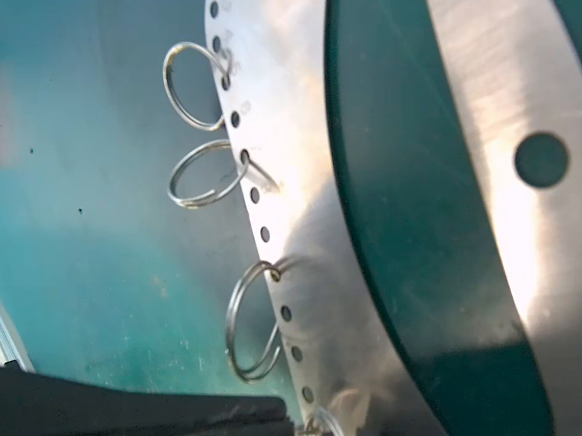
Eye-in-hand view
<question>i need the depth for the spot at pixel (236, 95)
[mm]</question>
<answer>120 mm</answer>
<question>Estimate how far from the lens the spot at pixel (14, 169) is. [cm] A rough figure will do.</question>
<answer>35 cm</answer>
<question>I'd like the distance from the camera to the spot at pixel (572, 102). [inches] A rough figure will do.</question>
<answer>2 in</answer>
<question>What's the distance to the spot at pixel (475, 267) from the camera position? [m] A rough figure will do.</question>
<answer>0.07 m</answer>
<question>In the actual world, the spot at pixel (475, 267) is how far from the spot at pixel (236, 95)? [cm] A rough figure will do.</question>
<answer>8 cm</answer>
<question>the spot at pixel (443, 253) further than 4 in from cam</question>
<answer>no</answer>
